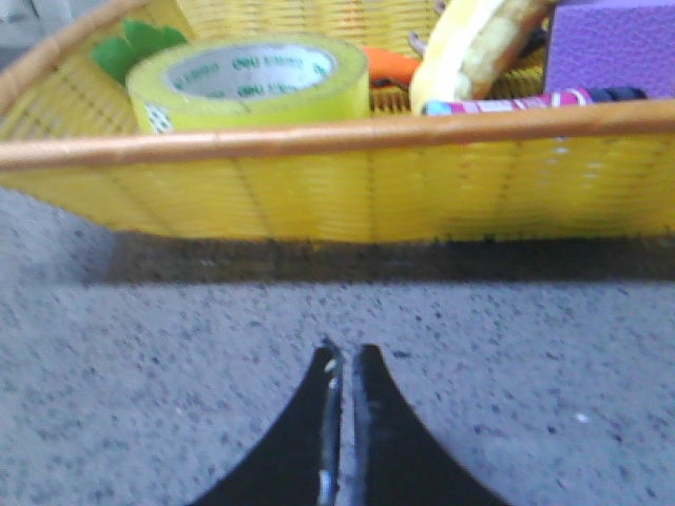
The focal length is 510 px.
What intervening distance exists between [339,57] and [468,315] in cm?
14.2

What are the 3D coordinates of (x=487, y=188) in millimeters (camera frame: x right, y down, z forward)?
(50, -19, 178)

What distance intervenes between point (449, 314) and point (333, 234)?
0.056 metres

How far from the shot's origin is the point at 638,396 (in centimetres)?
15.9

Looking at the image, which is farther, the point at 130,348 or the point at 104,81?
the point at 104,81

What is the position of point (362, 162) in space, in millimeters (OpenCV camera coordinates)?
(7, -25, 166)

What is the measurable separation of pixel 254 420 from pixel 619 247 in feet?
0.533

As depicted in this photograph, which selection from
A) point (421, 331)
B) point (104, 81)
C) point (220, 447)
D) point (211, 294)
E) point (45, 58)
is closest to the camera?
point (220, 447)

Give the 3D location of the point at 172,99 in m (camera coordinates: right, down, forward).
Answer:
(-0.071, -0.060, 0.218)

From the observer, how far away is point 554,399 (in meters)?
0.160

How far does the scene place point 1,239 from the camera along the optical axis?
245mm

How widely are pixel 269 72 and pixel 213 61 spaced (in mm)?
31

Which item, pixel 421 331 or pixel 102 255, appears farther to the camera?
pixel 102 255

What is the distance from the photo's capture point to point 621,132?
5.89 inches

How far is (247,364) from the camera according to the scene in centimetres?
17.7

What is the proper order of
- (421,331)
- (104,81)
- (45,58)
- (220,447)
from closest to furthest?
(220,447) < (421,331) < (45,58) < (104,81)

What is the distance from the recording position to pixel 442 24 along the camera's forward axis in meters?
0.303

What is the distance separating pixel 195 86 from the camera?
0.272 meters

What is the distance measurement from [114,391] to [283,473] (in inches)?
4.86

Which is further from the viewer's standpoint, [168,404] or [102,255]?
[102,255]

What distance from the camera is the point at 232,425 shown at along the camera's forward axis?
0.521 ft

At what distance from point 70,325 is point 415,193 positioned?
13.8 centimetres

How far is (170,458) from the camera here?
0.151 metres
